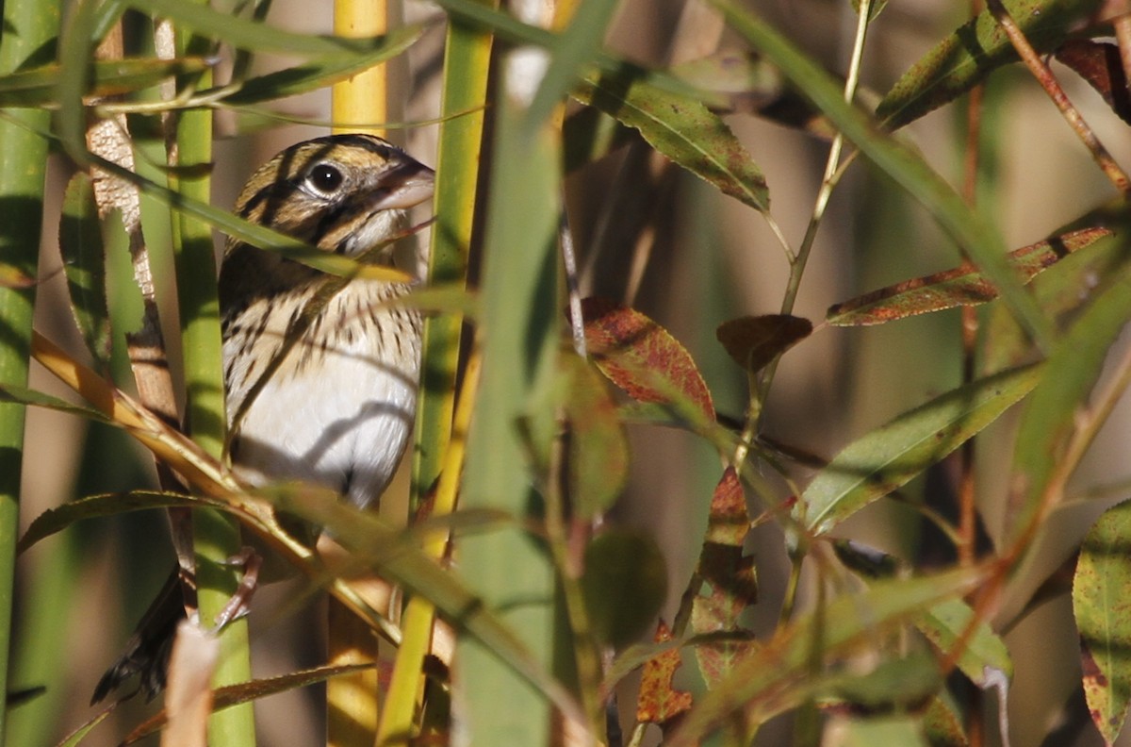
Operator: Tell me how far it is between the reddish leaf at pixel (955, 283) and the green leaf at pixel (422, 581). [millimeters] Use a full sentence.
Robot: The green leaf at pixel (422, 581) lies at a distance from the reddish leaf at pixel (955, 283) of about 161 mm.
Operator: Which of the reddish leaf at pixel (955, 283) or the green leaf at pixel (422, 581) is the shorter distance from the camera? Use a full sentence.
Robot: Of the reddish leaf at pixel (955, 283) and the green leaf at pixel (422, 581), the camera is closer to the green leaf.
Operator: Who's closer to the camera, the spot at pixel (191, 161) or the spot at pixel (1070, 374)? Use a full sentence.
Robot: Of the spot at pixel (191, 161) and the spot at pixel (1070, 374), the one in front from the camera's view is the spot at pixel (1070, 374).
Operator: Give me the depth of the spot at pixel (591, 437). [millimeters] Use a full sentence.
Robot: The distance between the lens and the spot at pixel (591, 437) is 354 mm.
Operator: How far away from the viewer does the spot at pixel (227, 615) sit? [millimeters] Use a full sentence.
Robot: The depth at the spot at pixel (227, 615) is 455 mm.
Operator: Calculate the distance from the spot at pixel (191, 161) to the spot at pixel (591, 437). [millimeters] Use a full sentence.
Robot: distance from the spot at pixel (191, 161) to the spot at pixel (591, 437) is roughly 147 mm
